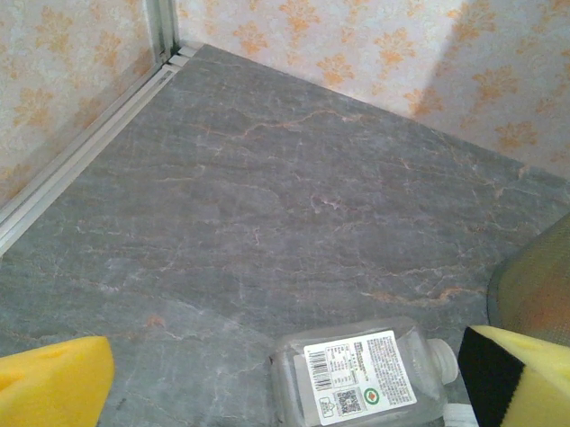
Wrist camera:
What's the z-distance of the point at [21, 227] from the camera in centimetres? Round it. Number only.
37

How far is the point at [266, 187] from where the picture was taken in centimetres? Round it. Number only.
45

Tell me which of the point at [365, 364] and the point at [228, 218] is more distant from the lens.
point at [228, 218]

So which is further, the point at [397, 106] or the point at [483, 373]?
point at [397, 106]

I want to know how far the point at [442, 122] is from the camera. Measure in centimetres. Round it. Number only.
55

